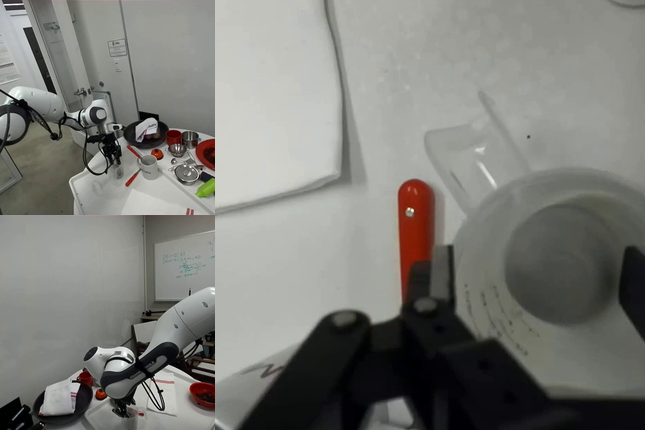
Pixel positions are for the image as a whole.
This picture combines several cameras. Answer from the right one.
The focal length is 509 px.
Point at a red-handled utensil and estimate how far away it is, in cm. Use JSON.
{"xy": [416, 228], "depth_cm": 26.1}
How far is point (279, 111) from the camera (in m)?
0.293
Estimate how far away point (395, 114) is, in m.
0.273
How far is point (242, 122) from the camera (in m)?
0.303
